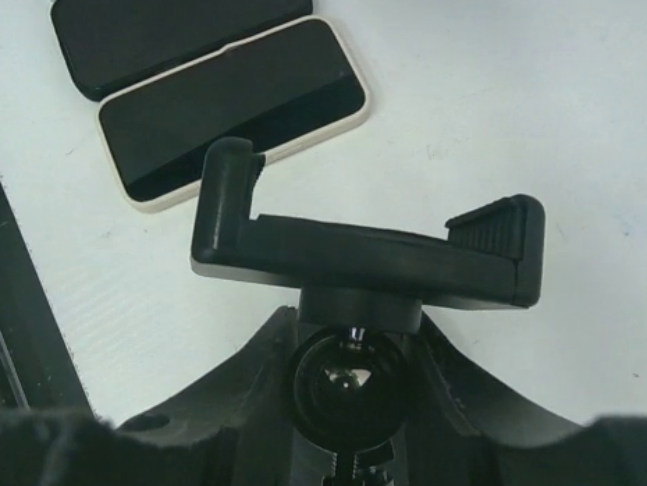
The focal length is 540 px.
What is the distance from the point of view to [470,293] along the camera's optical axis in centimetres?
11.3

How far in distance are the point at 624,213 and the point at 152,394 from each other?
0.901ft

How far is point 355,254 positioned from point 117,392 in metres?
0.224

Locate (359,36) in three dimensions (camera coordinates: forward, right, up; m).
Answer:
(0.335, 0.023, 0.126)

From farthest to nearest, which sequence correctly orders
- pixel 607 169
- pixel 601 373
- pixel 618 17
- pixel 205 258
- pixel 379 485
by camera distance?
pixel 618 17, pixel 607 169, pixel 601 373, pixel 379 485, pixel 205 258

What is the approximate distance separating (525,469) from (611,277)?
28.0 cm

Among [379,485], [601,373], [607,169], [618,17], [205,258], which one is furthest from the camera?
[618,17]

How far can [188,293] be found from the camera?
29.7cm

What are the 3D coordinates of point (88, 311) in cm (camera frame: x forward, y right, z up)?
(29.8, -12.6, -3.7)

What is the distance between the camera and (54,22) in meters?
0.337

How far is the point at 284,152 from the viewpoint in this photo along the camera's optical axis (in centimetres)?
30.9

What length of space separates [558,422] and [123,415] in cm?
25.8

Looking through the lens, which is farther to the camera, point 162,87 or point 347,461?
point 162,87

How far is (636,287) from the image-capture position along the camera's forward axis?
283 millimetres

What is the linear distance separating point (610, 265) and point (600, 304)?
0.023 meters

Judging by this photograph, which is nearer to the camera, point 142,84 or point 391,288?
point 391,288

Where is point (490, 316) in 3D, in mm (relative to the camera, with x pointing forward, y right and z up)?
(284, 89, -39)

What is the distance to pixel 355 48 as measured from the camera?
0.334 metres

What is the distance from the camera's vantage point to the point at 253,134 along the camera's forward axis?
12.19 inches

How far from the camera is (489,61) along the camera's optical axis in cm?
32.6

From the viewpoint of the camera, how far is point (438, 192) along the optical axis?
305 millimetres

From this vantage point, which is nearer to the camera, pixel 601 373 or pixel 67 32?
pixel 601 373

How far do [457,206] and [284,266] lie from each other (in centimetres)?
21.4
